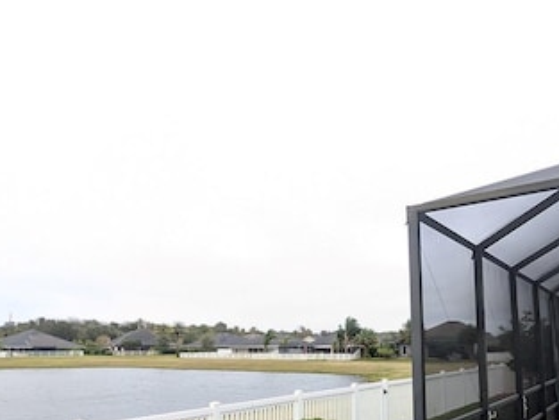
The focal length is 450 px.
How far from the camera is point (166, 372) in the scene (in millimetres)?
35882

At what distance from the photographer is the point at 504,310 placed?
16.0 ft

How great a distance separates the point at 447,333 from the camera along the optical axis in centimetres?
364

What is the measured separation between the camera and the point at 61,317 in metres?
79.7

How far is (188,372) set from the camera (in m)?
35.5

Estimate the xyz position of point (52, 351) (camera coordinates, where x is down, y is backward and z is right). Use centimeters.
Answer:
(2016, -6461, -3025)

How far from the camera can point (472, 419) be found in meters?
3.78

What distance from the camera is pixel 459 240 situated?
13.1 feet

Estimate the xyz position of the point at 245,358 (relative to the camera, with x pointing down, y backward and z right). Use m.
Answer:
(17.09, -49.59, -3.53)

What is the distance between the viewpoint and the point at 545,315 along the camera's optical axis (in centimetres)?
681

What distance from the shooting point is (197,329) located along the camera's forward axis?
7647 cm

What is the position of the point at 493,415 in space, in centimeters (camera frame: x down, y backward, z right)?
(218, -417, 227)
